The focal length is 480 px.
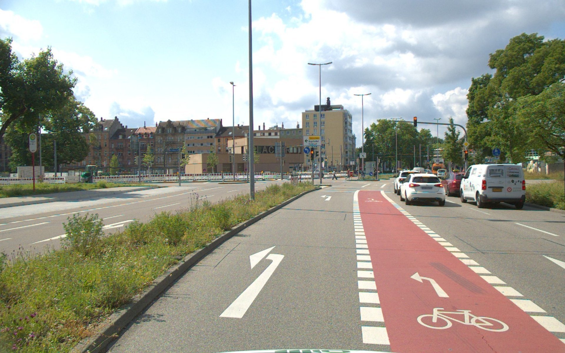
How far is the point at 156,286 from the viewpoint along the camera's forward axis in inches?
228

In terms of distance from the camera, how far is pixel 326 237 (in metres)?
11.1

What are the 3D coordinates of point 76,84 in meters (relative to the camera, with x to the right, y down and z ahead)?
(-15.95, -6.42, 35.89)

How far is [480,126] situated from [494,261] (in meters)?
69.8

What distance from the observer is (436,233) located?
476 inches

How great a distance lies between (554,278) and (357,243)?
4.06 m

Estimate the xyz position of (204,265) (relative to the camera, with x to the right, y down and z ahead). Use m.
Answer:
(-1.34, 1.42, 7.69)

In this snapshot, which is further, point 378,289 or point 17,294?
point 378,289

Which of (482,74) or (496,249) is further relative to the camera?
(482,74)

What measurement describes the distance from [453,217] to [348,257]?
8.95 metres

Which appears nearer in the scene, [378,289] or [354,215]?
[378,289]

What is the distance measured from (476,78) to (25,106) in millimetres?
67958

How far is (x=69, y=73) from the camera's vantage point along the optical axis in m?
35.6

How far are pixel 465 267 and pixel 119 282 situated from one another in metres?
5.45

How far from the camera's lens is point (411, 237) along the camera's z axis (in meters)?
11.3

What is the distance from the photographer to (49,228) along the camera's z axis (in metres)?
14.2

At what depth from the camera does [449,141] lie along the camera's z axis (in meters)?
49.2

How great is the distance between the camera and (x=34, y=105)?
34.5 meters

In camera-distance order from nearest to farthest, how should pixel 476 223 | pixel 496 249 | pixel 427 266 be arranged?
pixel 427 266
pixel 496 249
pixel 476 223

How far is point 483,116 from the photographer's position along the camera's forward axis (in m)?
75.0

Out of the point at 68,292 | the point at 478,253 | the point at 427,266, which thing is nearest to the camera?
the point at 68,292

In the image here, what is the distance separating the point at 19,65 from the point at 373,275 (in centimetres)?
3427

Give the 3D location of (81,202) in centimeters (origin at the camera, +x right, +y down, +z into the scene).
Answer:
(-1133, 151, 2616)
